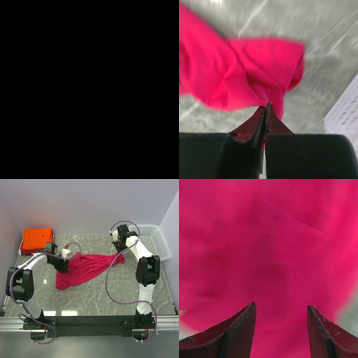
Depth-wise, along the approach, the pink cloth at pixel (257, 244) lies in front of the fingers by 78 mm.
The lateral move that lines the hand up with the pink cloth at pixel (257, 244) is 29 mm left.
